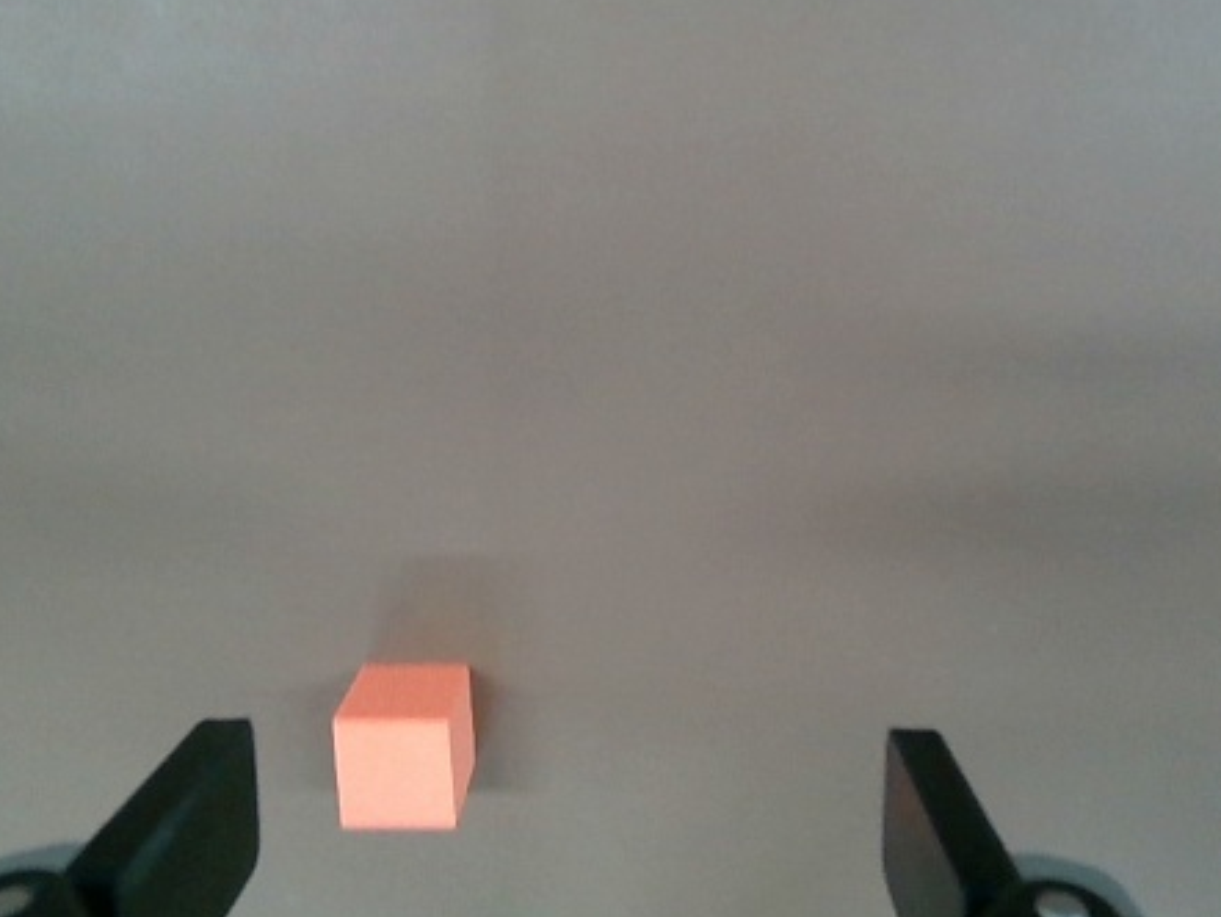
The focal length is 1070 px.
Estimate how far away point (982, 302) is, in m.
0.552
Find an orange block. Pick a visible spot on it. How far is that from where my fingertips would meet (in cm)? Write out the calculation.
Where the fingertips would meet: at (580, 747), depth: about 16.4 cm
Orange block: at (401, 727), depth: about 54.6 cm
Forward = object depth - fingertip depth = 54.6 - 16.4 = 38.2 cm
Right of the fingertips: about -11.7 cm
Down from the fingertips: about 13.0 cm
Straight-line distance = sqrt(forward^2 + right^2 + down^2) = sqrt(38.2^2 + (-11.7)^2 + 13.0^2) = 42.0 cm
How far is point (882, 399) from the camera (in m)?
0.564
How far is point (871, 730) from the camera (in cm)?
60.9
